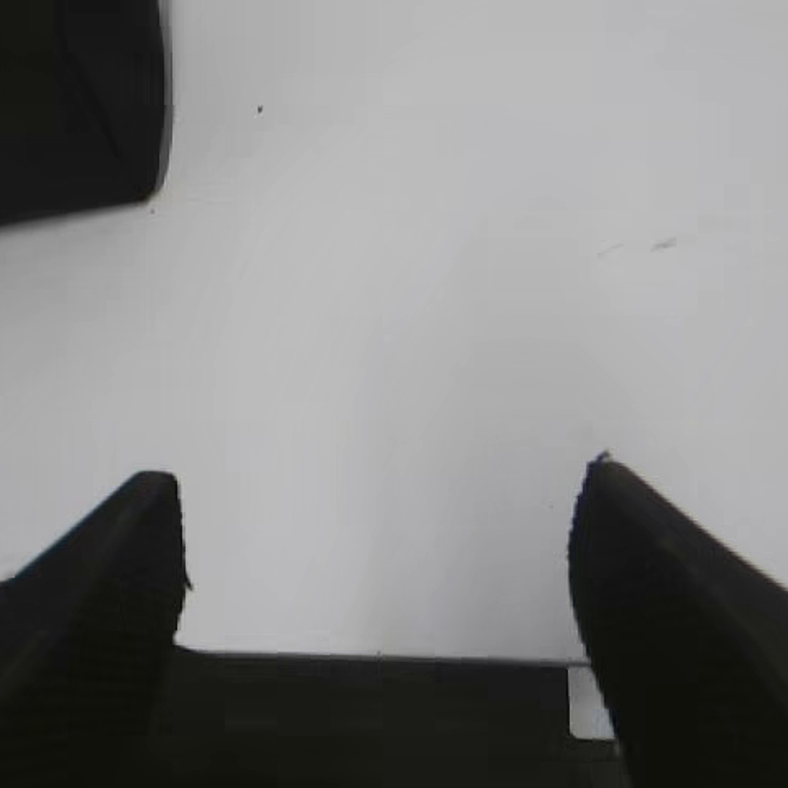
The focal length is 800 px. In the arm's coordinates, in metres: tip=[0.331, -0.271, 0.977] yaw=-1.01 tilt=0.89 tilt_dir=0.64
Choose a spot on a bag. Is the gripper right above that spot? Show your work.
Bag: pixel (13, 105)
Spot straight below the gripper: (420, 673)
Offset right in the image: about -0.159 m
Offset up in the image: about 0.218 m
Image right, in the arm's axes = (cos(yaw), sin(yaw)) = (cos(-1.01), sin(-1.01)) = (0.532, -0.847)
Image up, in the arm's axes = (-sin(yaw), cos(yaw)) = (0.847, 0.532)
Move = offset right * image right + offset up * image up = -0.159 * (0.532, -0.847) + 0.218 * (0.847, 0.532) = (0.100, 0.251) m
Goal = tip + move = (0.331, -0.271) + (0.100, 0.251) = (0.431, -0.020) m
Length of the move = sqrt(0.100^2 + 0.251^2) = 0.270 m
Lined up (within 0.02 m)? 0.270 >= 0.02, so no
